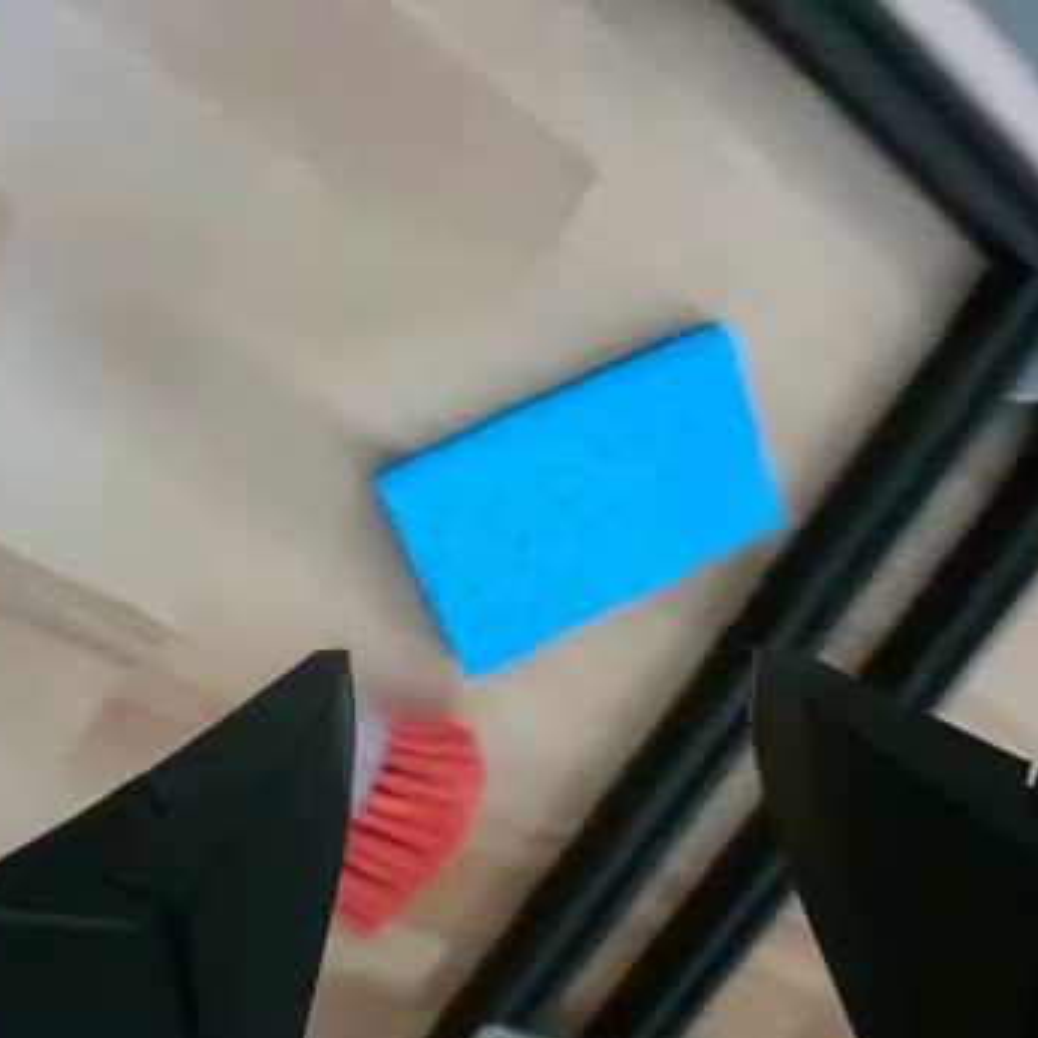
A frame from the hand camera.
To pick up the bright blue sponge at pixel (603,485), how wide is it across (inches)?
approx. 2.5 in
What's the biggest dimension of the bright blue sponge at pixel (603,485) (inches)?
approx. 4.0 in
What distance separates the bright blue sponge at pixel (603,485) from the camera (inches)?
approx. 10.5 in
